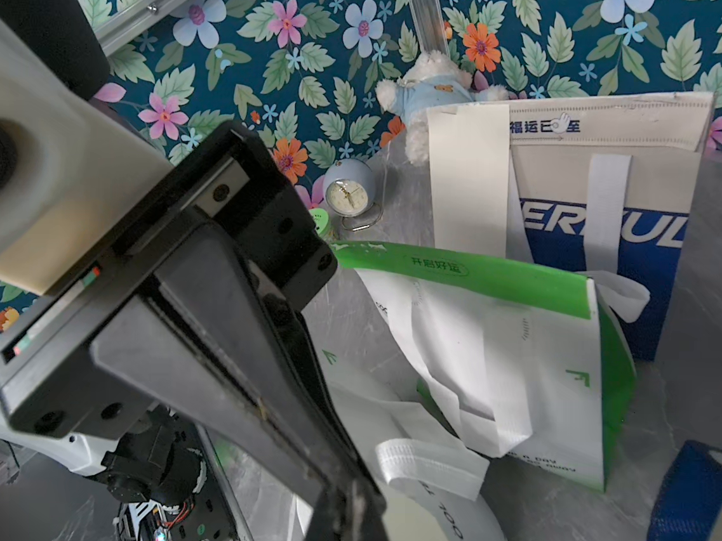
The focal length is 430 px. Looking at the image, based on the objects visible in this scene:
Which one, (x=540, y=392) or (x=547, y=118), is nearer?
(x=540, y=392)

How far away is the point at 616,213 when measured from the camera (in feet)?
1.109

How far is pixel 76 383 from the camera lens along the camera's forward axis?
0.362 ft

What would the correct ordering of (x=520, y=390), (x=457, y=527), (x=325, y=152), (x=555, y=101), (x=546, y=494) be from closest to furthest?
(x=457, y=527) → (x=520, y=390) → (x=555, y=101) → (x=546, y=494) → (x=325, y=152)

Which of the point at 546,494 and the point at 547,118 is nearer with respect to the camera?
the point at 547,118

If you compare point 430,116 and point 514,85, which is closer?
point 430,116

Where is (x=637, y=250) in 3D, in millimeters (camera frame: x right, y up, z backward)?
(220, 15, -358)

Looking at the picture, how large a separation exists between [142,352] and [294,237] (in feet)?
0.218

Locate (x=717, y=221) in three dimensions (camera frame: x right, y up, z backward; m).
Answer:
(0.409, 0.053, -0.520)

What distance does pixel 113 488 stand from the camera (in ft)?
1.483

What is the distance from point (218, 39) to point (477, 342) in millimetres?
601

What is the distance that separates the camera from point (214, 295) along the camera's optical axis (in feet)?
0.354

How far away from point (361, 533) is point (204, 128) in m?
0.721

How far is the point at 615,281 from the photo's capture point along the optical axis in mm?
310

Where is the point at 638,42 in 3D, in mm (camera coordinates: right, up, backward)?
(354, 273, -568)

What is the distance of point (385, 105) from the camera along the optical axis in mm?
731

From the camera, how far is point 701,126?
283 millimetres

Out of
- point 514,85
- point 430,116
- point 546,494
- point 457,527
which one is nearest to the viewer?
point 457,527

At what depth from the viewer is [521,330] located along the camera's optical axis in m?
0.269

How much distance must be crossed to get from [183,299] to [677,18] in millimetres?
647

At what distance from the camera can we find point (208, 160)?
0.127m

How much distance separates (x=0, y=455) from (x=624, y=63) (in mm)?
1122

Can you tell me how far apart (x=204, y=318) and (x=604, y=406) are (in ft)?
0.942
